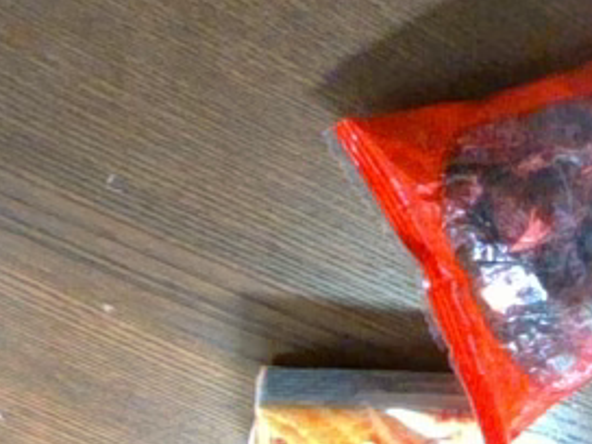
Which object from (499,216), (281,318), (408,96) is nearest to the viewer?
(499,216)

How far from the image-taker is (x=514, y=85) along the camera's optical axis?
0.212 meters

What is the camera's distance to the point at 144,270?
0.237 m

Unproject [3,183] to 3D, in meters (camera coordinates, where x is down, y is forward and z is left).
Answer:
(-0.012, 0.223, 0.094)

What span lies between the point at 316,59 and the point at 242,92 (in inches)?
0.96

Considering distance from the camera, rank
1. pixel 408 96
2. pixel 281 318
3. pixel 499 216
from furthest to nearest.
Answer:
pixel 281 318
pixel 408 96
pixel 499 216

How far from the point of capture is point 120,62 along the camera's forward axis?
0.208 meters

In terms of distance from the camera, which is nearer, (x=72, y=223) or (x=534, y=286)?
(x=534, y=286)

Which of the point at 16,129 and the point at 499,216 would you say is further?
the point at 16,129

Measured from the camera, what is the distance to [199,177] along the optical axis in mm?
223

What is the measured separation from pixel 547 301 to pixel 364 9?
9.6 centimetres

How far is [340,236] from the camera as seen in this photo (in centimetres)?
23.2

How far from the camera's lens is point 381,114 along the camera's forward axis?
21.6 cm

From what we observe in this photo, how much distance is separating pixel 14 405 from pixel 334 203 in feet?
0.459

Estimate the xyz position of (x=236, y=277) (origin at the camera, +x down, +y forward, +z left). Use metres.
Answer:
(0.018, 0.238, 0.020)

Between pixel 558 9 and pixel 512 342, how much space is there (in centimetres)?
9.6

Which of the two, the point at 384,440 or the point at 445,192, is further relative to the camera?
the point at 384,440

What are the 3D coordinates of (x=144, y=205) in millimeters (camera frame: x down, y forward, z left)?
(-5, 227, 49)

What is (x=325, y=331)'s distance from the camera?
24.7 cm

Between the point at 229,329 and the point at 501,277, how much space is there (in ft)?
0.317

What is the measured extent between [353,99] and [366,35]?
0.019m

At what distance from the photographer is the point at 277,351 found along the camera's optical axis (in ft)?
0.821

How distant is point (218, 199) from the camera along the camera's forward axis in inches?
8.92
